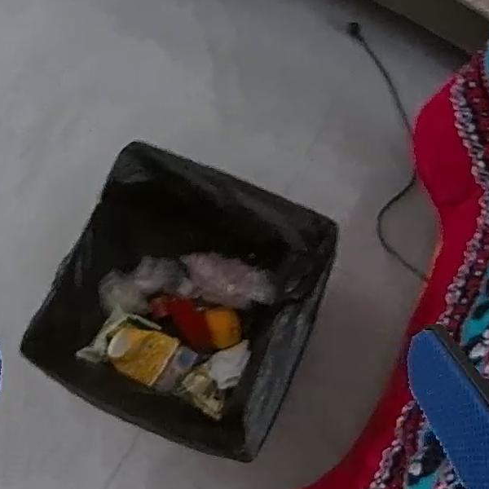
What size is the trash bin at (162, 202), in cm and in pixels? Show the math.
Actual size ≈ 33.8 cm
Edges: (130, 421), (236, 177)
Size in pixels = √((236 − 130)² + (421 − 177)²) = 266 px
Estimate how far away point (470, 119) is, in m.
0.656
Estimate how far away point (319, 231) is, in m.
0.647
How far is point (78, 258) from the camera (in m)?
0.646
